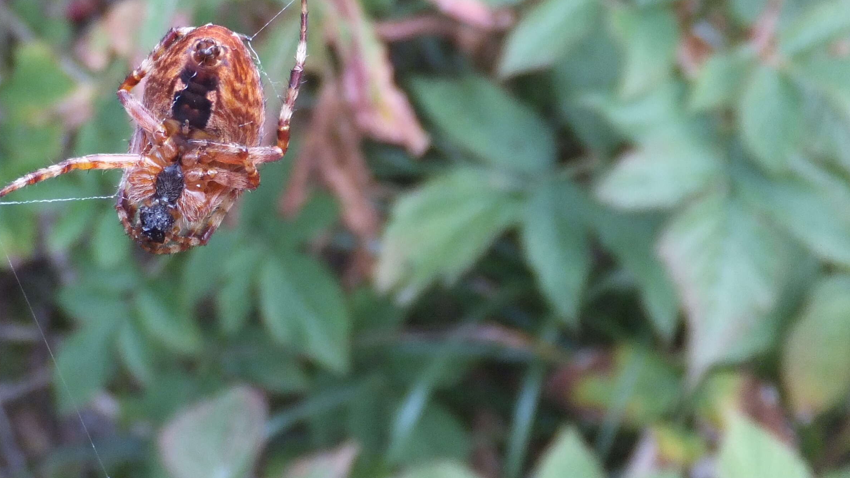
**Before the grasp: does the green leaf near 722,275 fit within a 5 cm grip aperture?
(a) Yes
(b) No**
a

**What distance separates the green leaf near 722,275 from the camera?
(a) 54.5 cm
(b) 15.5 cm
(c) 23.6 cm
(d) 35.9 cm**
d

